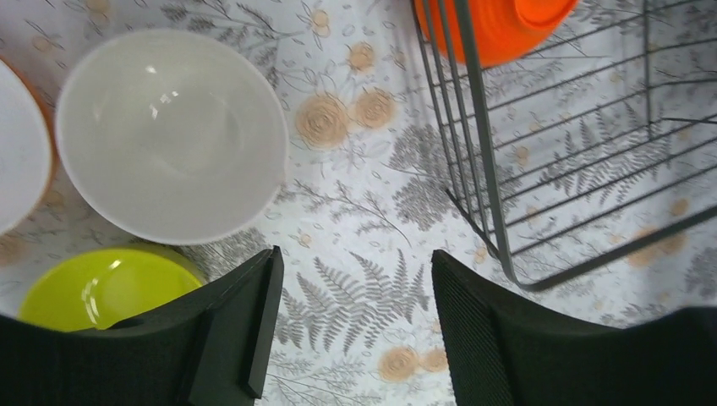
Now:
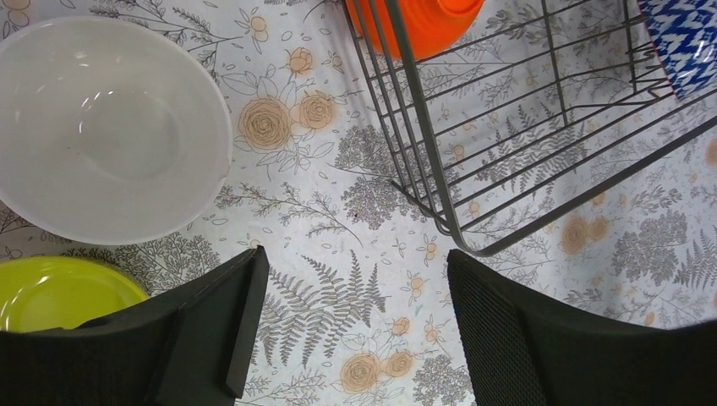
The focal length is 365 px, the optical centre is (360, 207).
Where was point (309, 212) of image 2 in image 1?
[360, 211]
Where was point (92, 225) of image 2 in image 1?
[160, 224]
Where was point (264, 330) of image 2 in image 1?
[309, 318]
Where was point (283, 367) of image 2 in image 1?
[325, 352]
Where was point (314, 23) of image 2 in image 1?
[377, 16]
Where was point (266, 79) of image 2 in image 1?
[325, 76]
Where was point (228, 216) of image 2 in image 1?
[281, 211]
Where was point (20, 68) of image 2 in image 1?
[101, 79]
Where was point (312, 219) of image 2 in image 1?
[362, 217]
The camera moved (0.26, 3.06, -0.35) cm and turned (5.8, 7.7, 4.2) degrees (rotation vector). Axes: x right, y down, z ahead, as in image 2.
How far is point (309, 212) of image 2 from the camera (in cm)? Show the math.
In image 1: (360, 211)
Lens distortion: small
Without the rotation = (360, 211) rotated by (-5.8, -7.7, -4.2) degrees = (312, 250)
Shift in y = 250 - 212 = 38 px
Pixels from centre = 250 - 207 = 43 px
Depth = (focal length * move down - pixels from centre * move ahead) / shift = (365 * 3.06 - 43 * (-0.35)) / 38 = (1116.9 - (-15.05)) / 38 = 1131.95 / 38 = 29.8 cm
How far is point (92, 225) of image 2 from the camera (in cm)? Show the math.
In image 1: (160, 224)
Lens distortion: small
Without the rotation = (160, 224) rotated by (-5.8, -7.7, -4.2) degrees = (91, 283)
Shift in y = 283 - 225 = 58 px
Pixels from centre = 283 - 207 = 76 px
Depth = (focal length * move down - pixels from centre * move ahead) / shift = (365 * 3.06 - 76 * (-0.35)) / 58 = (1116.9 - (-26.6)) / 58 = 1143.5 / 58 = 19.7 cm
